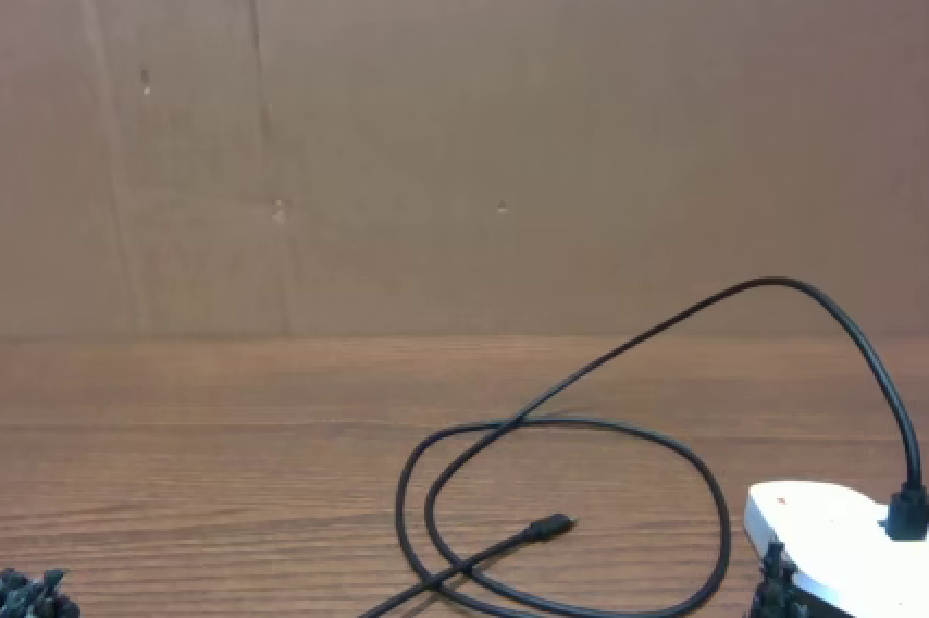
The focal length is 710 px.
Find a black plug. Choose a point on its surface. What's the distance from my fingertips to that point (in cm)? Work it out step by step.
Where the fingertips would meet: pixel (403, 613), depth ~ 9.5 cm
Black plug: pixel (912, 501), depth ~ 28.0 cm
Ahead = object depth - fingertip depth = 28.0 - 9.5 = 18.5 cm
Right of the fingertips ~ 20.3 cm
Down from the fingertips ~ 2.4 cm
Total distance = sqrt(ahead**2 + right**2 + down**2) = sqrt(18.5**2 + 20.3**2 + 2.4**2) = 27.6 cm
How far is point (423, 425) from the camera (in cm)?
49.6
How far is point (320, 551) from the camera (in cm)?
38.3
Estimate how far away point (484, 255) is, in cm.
60.7
